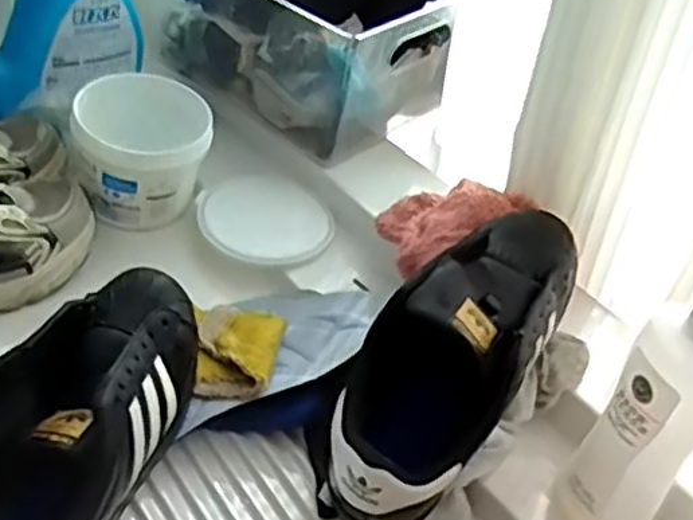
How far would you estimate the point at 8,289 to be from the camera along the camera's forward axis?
62.3 cm

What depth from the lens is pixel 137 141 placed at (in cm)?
76.9

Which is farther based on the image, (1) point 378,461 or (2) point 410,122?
(2) point 410,122

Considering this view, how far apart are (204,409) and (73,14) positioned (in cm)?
39.7

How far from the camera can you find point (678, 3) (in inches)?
20.96

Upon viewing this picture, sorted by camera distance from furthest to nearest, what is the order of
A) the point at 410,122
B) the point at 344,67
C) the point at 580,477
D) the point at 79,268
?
the point at 410,122
the point at 344,67
the point at 79,268
the point at 580,477

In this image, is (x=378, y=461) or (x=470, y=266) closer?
(x=378, y=461)

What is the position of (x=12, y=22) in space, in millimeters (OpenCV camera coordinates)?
(-329, -235, 777)

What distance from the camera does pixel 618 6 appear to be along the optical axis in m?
0.583

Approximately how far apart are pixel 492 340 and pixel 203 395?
200 millimetres

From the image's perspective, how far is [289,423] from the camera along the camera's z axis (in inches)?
23.44

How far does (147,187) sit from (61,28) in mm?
177

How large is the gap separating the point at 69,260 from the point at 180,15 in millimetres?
318

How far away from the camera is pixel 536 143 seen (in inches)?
26.91

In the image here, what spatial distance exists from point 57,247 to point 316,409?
246mm

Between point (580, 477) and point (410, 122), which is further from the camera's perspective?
point (410, 122)

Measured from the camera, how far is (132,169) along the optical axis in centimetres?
68.2

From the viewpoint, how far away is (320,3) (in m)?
0.787

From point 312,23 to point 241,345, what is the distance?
346mm

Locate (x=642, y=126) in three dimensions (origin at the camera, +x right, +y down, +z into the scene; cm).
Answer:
(20.3, -9.3, 59.4)

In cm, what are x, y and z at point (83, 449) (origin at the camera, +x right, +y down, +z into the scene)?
(-15.4, 11.1, 47.4)

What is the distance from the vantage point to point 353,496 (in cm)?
49.8

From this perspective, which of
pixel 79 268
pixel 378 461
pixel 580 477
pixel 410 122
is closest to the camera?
pixel 378 461
